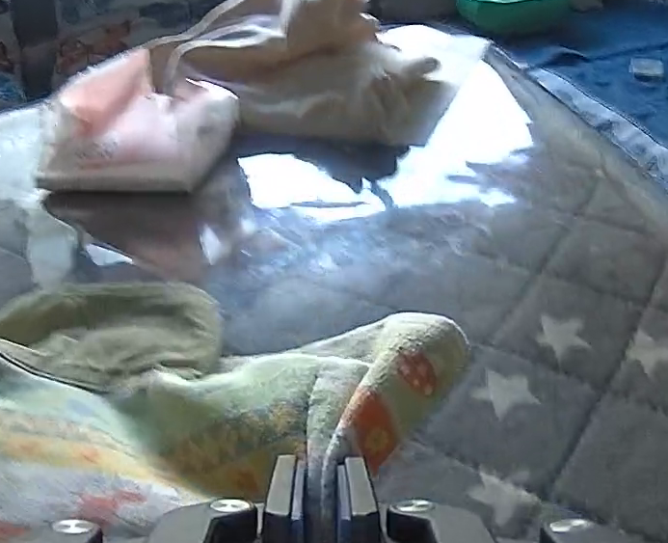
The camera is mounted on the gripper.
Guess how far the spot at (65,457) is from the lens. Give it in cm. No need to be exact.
20
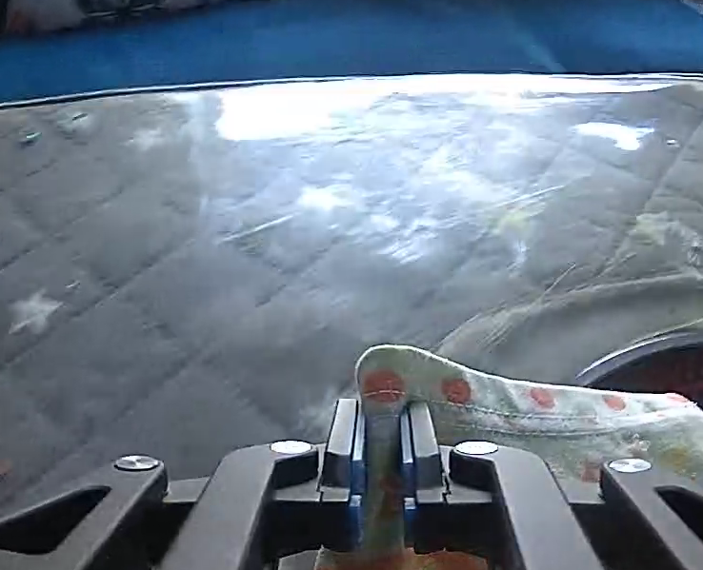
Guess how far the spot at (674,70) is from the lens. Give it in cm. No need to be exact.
117
